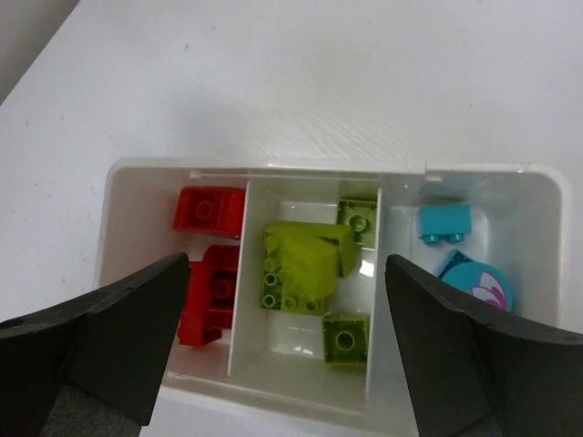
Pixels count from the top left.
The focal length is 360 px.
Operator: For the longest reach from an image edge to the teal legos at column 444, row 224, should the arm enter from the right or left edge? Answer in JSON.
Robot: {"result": "left"}
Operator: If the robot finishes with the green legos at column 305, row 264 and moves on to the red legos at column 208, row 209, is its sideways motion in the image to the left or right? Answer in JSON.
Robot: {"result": "left"}
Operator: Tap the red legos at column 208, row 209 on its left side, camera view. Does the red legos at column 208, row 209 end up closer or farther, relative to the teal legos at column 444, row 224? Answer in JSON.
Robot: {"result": "closer"}
